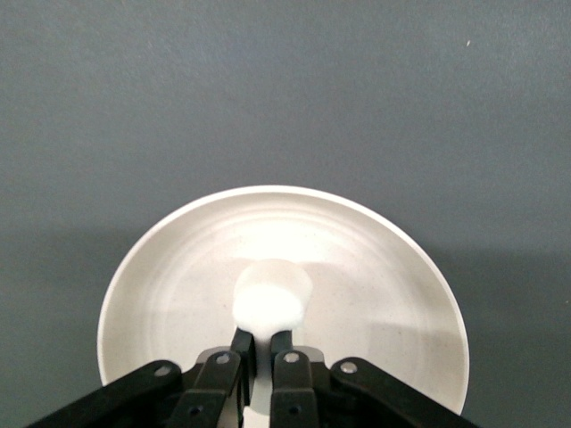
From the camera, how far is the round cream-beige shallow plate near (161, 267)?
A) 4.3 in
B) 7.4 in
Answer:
B
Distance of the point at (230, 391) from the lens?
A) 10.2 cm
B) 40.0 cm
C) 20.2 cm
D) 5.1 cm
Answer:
A
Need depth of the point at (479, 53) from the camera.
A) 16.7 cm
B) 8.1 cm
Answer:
A
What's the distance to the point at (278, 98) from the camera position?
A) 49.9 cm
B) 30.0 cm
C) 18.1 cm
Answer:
C
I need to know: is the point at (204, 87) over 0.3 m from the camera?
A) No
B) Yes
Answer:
A
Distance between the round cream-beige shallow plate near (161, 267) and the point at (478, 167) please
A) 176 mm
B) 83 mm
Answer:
A
